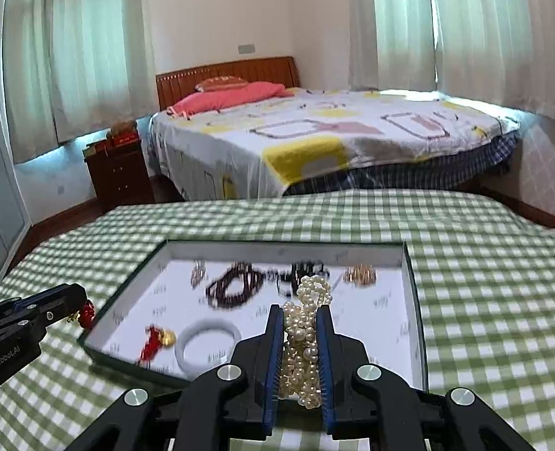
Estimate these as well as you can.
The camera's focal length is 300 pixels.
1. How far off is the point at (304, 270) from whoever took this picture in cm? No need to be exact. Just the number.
35
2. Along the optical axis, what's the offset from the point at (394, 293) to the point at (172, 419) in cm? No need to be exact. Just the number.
-25
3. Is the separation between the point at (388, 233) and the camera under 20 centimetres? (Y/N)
N
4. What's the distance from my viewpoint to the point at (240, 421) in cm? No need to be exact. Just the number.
6
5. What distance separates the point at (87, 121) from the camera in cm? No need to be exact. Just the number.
198
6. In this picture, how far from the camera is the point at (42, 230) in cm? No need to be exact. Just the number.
204
